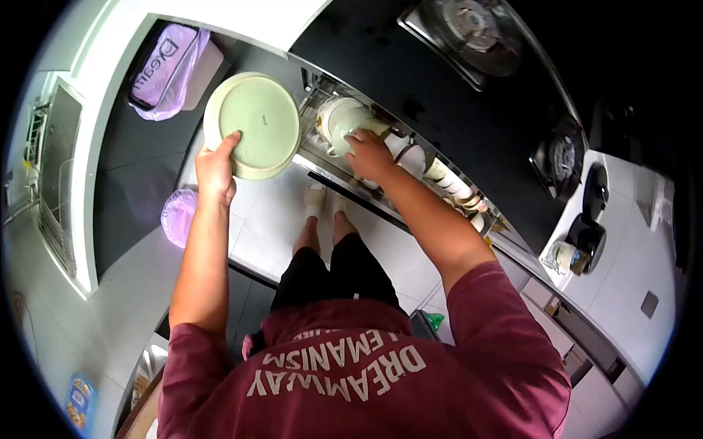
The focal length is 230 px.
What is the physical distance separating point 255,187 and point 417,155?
82.6cm

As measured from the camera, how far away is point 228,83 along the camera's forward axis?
275mm

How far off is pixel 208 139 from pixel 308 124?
408 mm

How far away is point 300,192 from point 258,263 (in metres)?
0.50

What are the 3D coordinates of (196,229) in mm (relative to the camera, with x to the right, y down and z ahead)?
(-212, 16, 266)

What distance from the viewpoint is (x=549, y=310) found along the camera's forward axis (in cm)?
129.4

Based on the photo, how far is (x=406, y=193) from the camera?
0.37 meters

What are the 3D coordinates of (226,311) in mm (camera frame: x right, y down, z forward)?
(-186, 145, 290)

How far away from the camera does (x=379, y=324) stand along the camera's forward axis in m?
0.39

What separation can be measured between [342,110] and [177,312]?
0.58 metres

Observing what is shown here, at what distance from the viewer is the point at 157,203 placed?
0.83 m

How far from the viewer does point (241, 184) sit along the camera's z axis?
42.46 inches

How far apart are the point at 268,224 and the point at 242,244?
21.1cm

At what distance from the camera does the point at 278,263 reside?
1239 millimetres

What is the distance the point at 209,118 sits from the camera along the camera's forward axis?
0.28m

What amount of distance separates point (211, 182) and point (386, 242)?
122.6 centimetres

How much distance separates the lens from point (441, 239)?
1.021 feet

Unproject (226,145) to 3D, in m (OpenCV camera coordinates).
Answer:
(-0.179, -0.107, 0.288)
